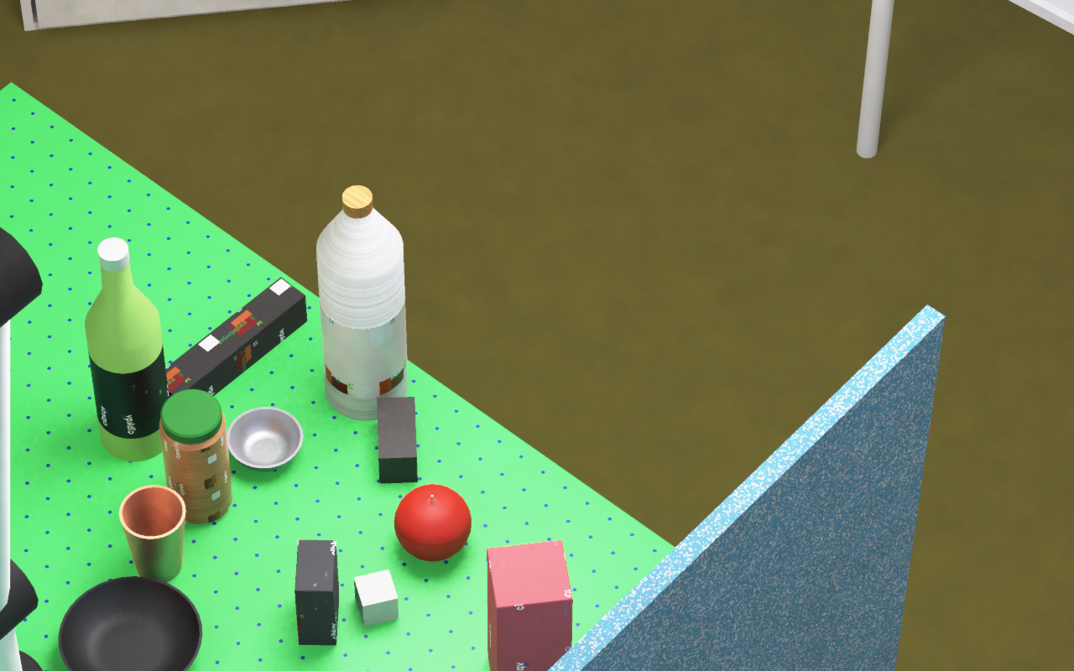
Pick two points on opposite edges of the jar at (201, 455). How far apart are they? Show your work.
Physical span: about 6.5 cm
Edge pixels: (163, 460), (228, 453)
Span in pixels = sqrt((228 - 163)^2 + (460 - 453)^2) = 65 px
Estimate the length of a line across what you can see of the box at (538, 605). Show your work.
Physical span: about 8.2 cm
Edge pixels: (488, 606), (572, 605)
Span in pixels = sqrt((572 - 488)^2 + (606 - 605)^2) = 84 px
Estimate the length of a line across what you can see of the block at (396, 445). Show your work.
Physical span: about 8.9 cm
Edge pixels: (395, 398), (398, 482)
Span in pixels = sqrt((398 - 395)^2 + (482 - 398)^2) = 84 px
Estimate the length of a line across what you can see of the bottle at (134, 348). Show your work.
Physical span: about 7.5 cm
Edge pixels: (88, 354), (162, 345)
Span in pixels = sqrt((162 - 88)^2 + (354 - 345)^2) = 75 px
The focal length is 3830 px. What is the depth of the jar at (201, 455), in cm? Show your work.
Distance from the camera = focal length * physical span / span in pixels = 3830 * 6.5 / 65 = 383.0 cm
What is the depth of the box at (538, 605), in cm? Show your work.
Distance from the camera = focal length * physical span / span in pixels = 3830 * 8.2 / 84 = 373.9 cm
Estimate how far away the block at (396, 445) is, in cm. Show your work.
Distance from the camera = focal length * physical span / span in pixels = 3830 * 8.9 / 84 = 405.8 cm
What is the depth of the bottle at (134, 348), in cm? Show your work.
Distance from the camera = focal length * physical span / span in pixels = 3830 * 7.5 / 75 = 383.0 cm
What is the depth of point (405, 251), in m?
5.082
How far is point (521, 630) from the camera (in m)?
3.680
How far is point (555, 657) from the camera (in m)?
3.725
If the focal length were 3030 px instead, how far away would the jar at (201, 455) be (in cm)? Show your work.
Distance from the camera = focal length * physical span / span in pixels = 3030 * 6.5 / 65 = 303.0 cm
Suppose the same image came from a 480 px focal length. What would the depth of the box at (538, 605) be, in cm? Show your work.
Distance from the camera = focal length * physical span / span in pixels = 480 * 8.2 / 84 = 46.9 cm
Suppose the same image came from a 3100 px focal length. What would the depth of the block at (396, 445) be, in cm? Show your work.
Distance from the camera = focal length * physical span / span in pixels = 3100 * 8.9 / 84 = 328.5 cm
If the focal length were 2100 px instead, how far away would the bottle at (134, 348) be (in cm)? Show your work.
Distance from the camera = focal length * physical span / span in pixels = 2100 * 7.5 / 75 = 210.0 cm
